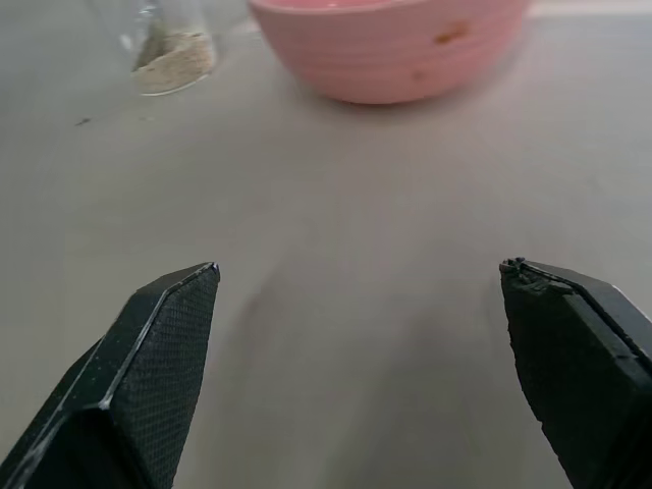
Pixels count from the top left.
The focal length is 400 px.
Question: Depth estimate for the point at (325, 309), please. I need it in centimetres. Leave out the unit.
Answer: 11.9

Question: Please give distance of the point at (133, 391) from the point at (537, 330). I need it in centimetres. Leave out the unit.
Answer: 7.5

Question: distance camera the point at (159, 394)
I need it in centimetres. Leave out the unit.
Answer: 6.7

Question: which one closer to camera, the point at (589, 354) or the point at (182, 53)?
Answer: point at (589, 354)

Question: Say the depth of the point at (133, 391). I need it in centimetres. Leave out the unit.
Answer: 6.1

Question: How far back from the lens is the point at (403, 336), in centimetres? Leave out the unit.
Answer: 10.1

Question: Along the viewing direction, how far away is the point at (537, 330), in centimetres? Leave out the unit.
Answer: 8.0

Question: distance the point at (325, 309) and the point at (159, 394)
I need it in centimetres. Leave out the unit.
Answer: 5.9

